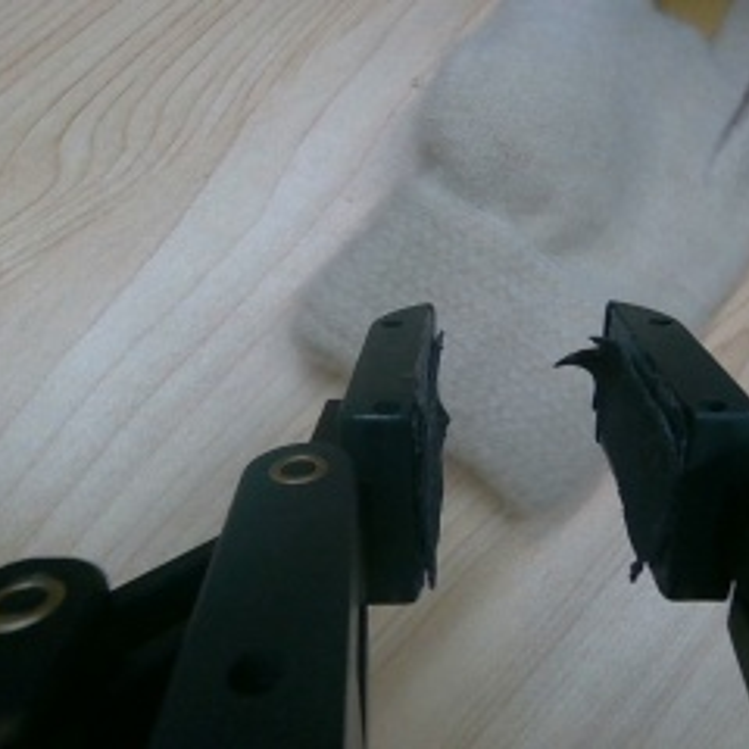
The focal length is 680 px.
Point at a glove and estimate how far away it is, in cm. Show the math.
Location: (619, 135)
Opposite edges: (425, 97), (720, 301)
Span in pixels = sqrt((720 - 425)^2 + (301 - 97)^2) = 359 px
Actual span ≈ 9.8 cm
Depth = focal length * actual span / span in pixels = 680 * 9.8 / 359 = 18.6 cm
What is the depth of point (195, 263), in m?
0.17
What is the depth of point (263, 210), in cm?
17.2
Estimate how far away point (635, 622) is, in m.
0.15
